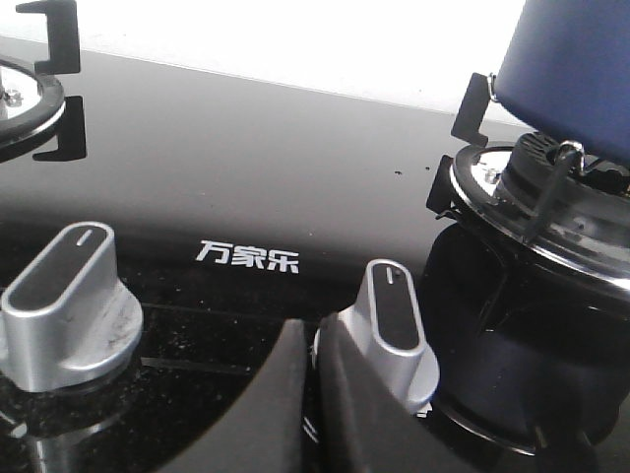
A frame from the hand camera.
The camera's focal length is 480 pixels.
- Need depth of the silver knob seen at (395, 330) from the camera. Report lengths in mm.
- 139 millimeters
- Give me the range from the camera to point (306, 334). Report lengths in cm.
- 10.2 centimeters
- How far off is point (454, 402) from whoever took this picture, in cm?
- 17.8 centimeters
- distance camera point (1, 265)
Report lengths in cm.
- 19.6 centimeters
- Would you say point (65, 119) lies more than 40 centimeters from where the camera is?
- no
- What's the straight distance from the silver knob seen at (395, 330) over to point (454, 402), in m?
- 0.060 meters
